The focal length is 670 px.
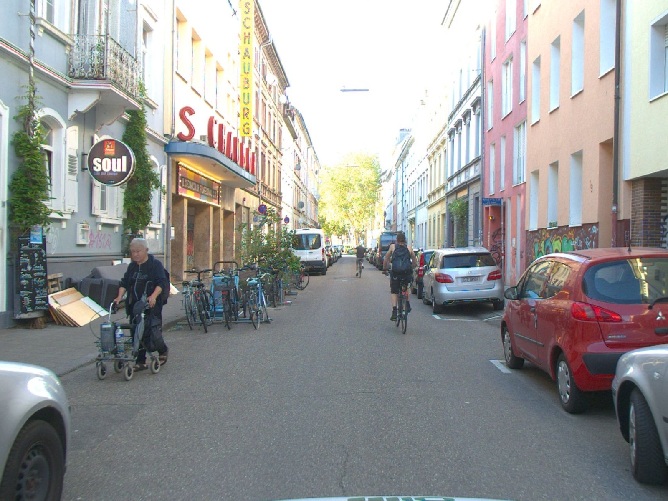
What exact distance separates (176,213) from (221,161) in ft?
7.67

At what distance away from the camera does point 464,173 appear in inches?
1391

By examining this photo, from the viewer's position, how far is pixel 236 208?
36495mm

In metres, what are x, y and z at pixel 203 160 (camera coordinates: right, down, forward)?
(-4.33, -2.85, 22.71)

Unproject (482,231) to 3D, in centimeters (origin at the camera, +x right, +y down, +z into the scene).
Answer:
(668, -81, 3017)

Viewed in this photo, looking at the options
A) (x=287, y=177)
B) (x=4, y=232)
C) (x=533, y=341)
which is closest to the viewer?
(x=533, y=341)

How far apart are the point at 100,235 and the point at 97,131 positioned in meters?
2.31

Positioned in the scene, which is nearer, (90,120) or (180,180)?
(90,120)

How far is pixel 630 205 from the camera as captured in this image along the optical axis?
555 inches

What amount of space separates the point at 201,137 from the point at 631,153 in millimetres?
14702

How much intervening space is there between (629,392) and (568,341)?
1.62 meters

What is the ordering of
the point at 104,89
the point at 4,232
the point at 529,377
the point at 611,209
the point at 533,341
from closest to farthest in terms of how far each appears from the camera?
the point at 533,341
the point at 529,377
the point at 4,232
the point at 104,89
the point at 611,209

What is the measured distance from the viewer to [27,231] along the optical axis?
11749 mm

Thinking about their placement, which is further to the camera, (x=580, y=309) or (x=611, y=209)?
(x=611, y=209)

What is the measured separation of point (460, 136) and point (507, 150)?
12.4 m

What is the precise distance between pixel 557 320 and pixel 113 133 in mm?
13080

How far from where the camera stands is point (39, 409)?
11.6 feet

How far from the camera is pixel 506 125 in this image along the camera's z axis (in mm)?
25953

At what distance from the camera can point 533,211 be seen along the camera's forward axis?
852 inches

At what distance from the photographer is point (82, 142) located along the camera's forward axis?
14.9 metres

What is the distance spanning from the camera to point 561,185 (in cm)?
1846

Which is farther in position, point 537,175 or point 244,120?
point 244,120

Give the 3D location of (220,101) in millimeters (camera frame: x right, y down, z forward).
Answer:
(-5003, -6264, 29938)
